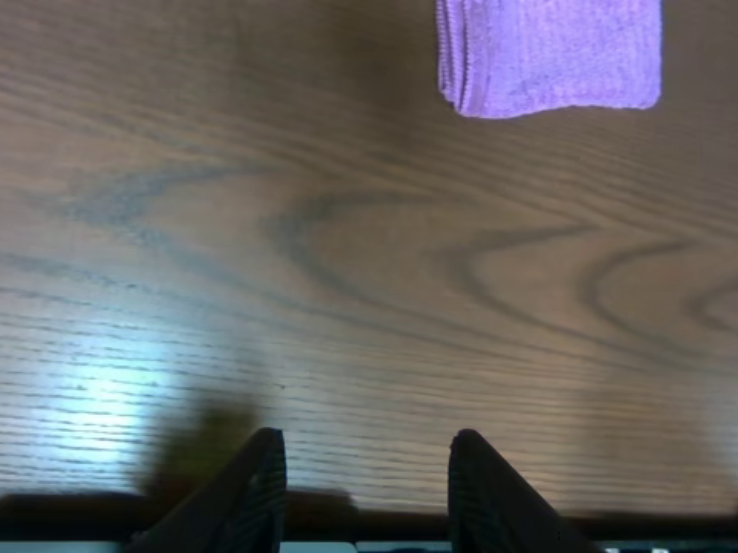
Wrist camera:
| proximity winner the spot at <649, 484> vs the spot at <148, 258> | The spot at <148, 258>. |
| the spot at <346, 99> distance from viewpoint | 291 millimetres. |
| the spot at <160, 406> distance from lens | 273 millimetres. |
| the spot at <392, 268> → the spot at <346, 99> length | 103 millimetres. |
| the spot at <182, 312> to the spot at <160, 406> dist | 53 millimetres. |
